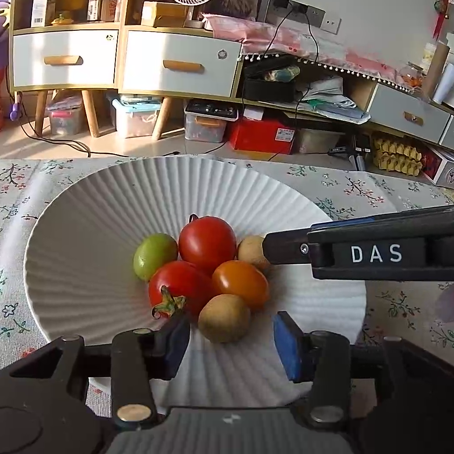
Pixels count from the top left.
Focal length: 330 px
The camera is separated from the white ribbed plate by 0.171 m.
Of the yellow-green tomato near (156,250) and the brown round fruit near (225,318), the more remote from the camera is the yellow-green tomato.
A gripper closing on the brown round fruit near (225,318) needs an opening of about 0.027 m.
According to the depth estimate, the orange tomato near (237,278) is 0.187 m from the camera.
